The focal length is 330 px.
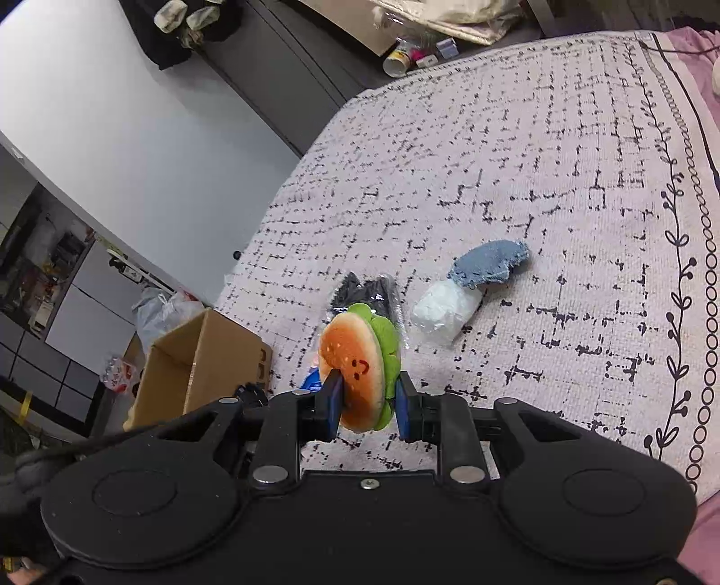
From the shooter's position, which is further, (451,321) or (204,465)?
(451,321)

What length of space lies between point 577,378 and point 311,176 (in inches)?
19.97

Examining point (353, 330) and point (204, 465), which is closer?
point (204, 465)

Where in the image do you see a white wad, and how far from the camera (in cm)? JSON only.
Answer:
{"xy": [443, 311], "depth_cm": 21.4}

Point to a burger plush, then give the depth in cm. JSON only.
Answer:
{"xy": [356, 365], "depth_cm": 13.3}

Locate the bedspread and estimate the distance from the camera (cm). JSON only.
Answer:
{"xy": [518, 149], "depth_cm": 28.9}

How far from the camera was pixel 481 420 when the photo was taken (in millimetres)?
85

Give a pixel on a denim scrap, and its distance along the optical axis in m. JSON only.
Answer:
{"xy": [491, 263], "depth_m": 0.210}

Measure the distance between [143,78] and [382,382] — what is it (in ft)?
5.279

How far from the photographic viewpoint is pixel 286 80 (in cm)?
121.4

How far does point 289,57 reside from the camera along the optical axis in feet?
3.586

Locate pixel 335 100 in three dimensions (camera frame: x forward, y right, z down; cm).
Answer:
(125.1, -14.3, -83.5)

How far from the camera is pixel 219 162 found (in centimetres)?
133.7

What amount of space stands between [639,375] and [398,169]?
350 millimetres

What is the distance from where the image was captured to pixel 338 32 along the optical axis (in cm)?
63.9

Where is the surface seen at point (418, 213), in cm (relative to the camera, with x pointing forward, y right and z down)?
(32.8, 4.9, -8.3)

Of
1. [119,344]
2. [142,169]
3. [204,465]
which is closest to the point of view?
[204,465]

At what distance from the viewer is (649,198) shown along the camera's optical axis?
174mm

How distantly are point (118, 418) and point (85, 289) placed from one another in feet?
3.048

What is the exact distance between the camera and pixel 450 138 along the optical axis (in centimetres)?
37.1

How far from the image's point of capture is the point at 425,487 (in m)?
0.055
